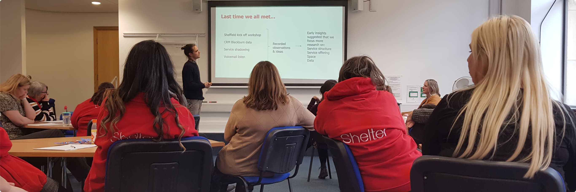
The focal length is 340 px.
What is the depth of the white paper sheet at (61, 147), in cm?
190.8
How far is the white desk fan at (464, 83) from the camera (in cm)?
486.7
